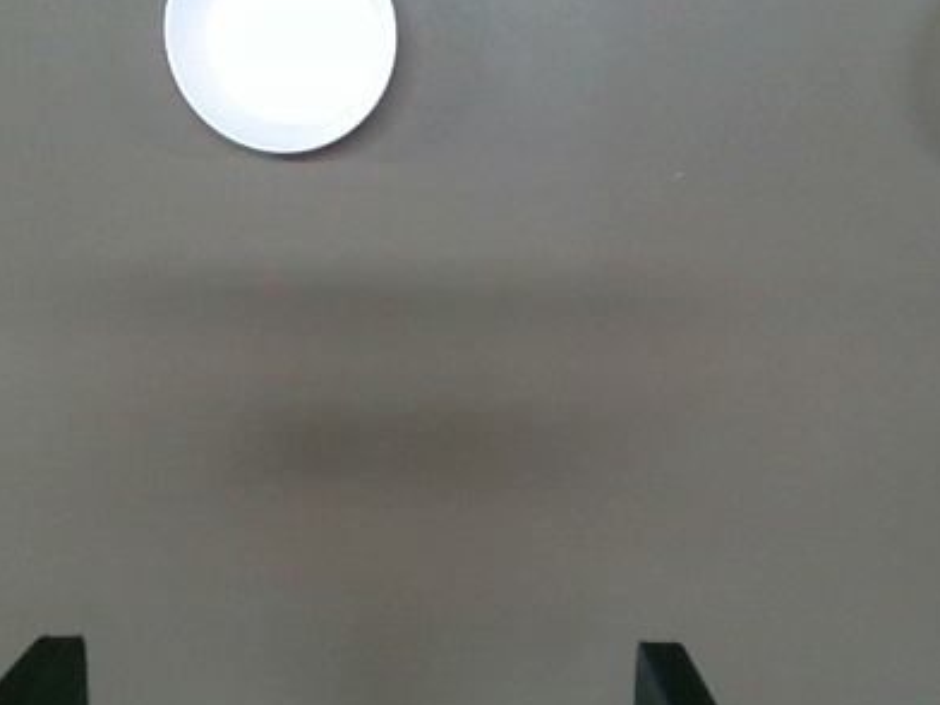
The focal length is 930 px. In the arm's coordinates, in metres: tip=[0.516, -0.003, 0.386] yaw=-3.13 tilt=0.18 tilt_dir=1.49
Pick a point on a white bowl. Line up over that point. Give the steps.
White bowl: pixel (281, 15)
Going straight down, the gripper lands at: (417, 234)
Error right in the picture ≈ -0.073 m
Error up in the picture ≈ 0.123 m
Picture right, in the arm's axes = (cos(yaw), sin(yaw)) = (cos(-3.13), sin(-3.13)) = (-1.000, -0.012)
Picture up, in the arm's axes = (-sin(yaw), cos(yaw)) = (0.012, -1.000)
Move = error right * picture right + error up * picture up = -0.073 * (-1.000, -0.012) + 0.123 * (0.012, -1.000) = (0.074, -0.122) m
Goal = tip + move = (0.516, -0.003) + (0.074, -0.122) = (0.590, -0.125) m
Length of the move = sqrt(0.074^2 + (-0.122)^2) = 0.143 m
Already lined up (within 0.02 m)? 0.143 >= 0.02, so no
